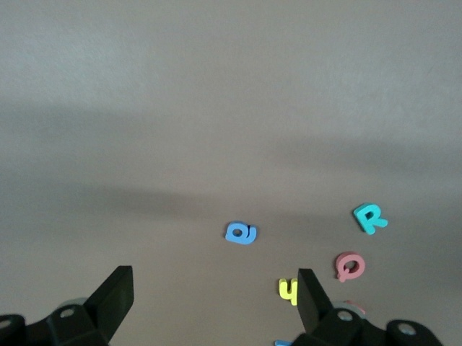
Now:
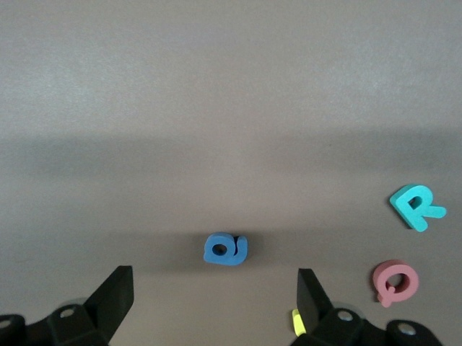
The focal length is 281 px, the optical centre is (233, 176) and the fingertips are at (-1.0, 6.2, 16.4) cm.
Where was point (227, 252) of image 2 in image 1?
[242, 235]
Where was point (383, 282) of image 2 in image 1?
[342, 266]
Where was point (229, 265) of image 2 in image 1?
[242, 244]
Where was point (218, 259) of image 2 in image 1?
[235, 239]
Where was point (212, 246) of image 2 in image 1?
[232, 230]
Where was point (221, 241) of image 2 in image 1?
[239, 227]
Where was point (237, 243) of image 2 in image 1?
[249, 229]
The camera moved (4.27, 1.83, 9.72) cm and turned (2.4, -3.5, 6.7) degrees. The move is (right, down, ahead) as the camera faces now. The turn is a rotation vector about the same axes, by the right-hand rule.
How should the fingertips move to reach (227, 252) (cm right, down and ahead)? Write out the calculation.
Match in image 1: (242, 235)
Lens distortion: small
With the camera's turn undone = (242, 235) rotated by (-2.4, 3.5, -6.7) degrees = (267, 245)
Disparity in x = 267 - 227 = 40 px
Pixels from centre = 267 - 233 = 34 px
Depth = (focal length * move right - pixels from centre * move ahead) / disparity = (281 * 4.27 - 34 * 9.72) / 40 = (1199.87 - 330.48) / 40 = 869.39 / 40 = 21.7 cm
Right of the camera = (x - centre x) * depth / focal length = (227 - 233) * 21.7 / 281 = -0.5 cm
Down from the camera = (y - centre y) * depth / focal length = (252 - 176) * 21.7 / 281 = 5.9 cm
Offset = (right, down, depth) - fingertips = (-0.5, 5.9, 21.7) - (-1.0, 6.2, 16.4) = (0.5, -0.3, 5.3) cm
Would closing now pinch that exact spot? no
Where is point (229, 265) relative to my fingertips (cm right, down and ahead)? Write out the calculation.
Match in image 1: (242, 244)
Lens distortion: small
With the camera's turn undone = (242, 244) rotated by (-2.4, 3.5, -6.7) degrees = (268, 254)
Disparity in x = 268 - 229 = 39 px
Pixels from centre = 268 - 233 = 35 px
Depth = (focal length * move right - pixels from centre * move ahead) / disparity = (281 * 4.27 - 35 * 9.72) / 39 = (1199.87 - 340.2) / 39 = 859.67 / 39 = 22.0 cm
Right of the camera = (x - centre x) * depth / focal length = (229 - 233) * 22.0 / 281 = -0.3 cm
Down from the camera = (y - centre y) * depth / focal length = (265 - 176) * 22.0 / 281 = 7.0 cm
Offset = (right, down, depth) - fingertips = (-0.3, 7.0, 22.0) - (-1.0, 6.2, 16.4) = (0.7, 0.8, 5.6) cm
Would closing now pinch that exact spot? no
